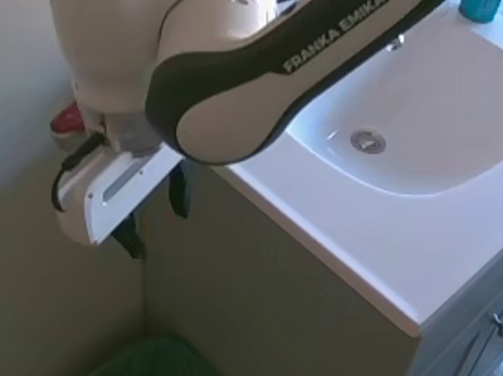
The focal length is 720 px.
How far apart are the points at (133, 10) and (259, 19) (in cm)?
9.6
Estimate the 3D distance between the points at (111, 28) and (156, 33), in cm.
4.1
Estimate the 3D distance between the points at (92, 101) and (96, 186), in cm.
7.6
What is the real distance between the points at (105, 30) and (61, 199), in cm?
16.1
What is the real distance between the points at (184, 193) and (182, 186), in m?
0.013
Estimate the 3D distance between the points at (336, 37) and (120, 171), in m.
0.271
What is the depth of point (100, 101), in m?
0.601
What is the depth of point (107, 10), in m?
0.536
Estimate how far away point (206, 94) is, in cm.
49.8
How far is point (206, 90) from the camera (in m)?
0.498
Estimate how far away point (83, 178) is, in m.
0.620
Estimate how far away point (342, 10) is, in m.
0.479
